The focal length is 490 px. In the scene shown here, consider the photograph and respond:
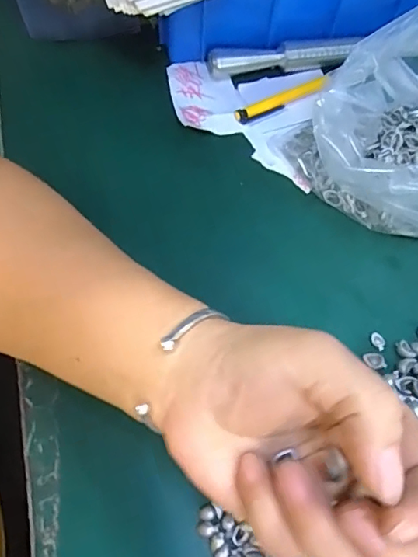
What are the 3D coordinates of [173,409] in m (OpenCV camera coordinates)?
(-0.014, 0.052, 0.199)

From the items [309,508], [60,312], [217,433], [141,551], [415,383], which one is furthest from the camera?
[415,383]

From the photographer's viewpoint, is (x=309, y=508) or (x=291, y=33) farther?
(x=291, y=33)

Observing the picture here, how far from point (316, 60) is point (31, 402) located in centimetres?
32.6

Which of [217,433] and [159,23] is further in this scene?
[159,23]

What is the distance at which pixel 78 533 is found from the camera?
259mm

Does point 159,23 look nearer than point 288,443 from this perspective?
No

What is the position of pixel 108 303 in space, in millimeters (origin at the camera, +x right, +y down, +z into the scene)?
(-44, 10, 220)

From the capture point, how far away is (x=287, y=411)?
17.0 cm

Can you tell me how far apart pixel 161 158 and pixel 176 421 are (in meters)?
0.258

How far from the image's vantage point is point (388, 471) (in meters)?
0.148

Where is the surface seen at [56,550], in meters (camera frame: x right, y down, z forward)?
(-0.076, 0.135, 0.255)

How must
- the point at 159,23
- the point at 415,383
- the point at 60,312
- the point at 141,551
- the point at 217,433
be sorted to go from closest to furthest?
the point at 217,433 → the point at 60,312 → the point at 141,551 → the point at 415,383 → the point at 159,23

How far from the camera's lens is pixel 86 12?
34.6 centimetres

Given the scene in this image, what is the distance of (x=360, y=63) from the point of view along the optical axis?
1.019 ft

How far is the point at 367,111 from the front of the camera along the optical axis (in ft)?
1.057

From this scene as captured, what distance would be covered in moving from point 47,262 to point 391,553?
0.185 m

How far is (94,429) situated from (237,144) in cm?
22.2

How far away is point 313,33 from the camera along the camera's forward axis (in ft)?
1.263

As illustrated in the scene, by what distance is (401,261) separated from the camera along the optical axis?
32.8cm

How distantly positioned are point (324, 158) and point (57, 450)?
0.232m

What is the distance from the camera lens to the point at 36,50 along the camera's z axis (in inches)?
15.23

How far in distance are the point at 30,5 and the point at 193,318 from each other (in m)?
0.280
